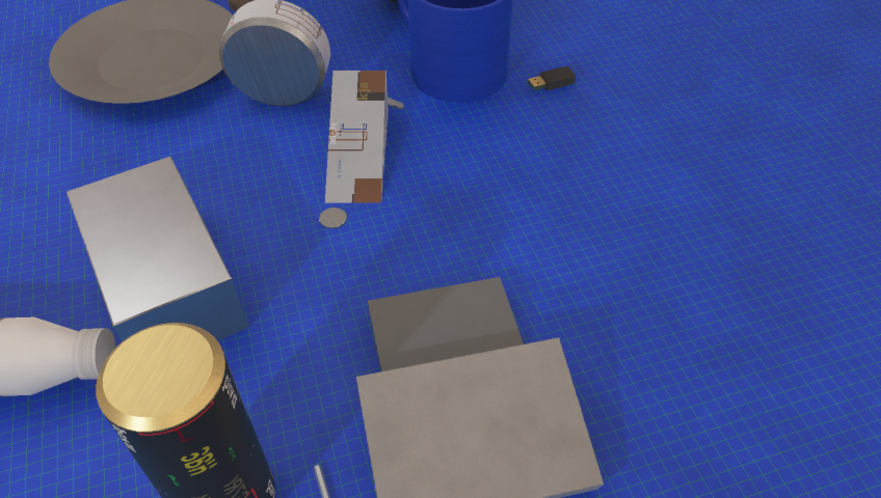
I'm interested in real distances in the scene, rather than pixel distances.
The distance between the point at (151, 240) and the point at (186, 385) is 188 millimetres.
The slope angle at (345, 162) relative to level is 20 degrees.
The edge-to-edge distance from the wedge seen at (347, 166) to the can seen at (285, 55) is 7 millimetres.
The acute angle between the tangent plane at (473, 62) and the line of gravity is 0 degrees.
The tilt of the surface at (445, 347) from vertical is 90 degrees.
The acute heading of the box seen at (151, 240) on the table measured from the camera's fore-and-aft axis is 29 degrees.
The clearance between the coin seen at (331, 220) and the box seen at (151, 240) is 78 millimetres.
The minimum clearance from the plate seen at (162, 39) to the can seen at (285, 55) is 14 millimetres.
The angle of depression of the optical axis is 49 degrees.
